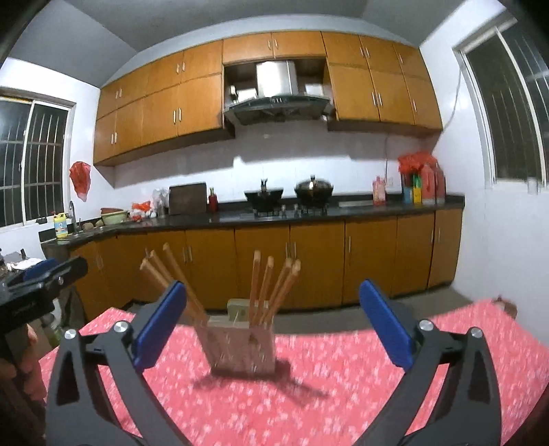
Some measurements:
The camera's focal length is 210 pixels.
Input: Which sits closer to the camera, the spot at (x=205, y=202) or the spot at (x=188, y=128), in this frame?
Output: The spot at (x=188, y=128).
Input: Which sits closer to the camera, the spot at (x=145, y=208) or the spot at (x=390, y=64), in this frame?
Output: The spot at (x=390, y=64).
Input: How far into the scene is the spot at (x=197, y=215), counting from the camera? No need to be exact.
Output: 1.8 m.
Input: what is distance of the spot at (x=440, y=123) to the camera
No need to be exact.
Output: 1.4 m.
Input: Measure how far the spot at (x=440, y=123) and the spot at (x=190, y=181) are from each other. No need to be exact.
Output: 2.6 m.
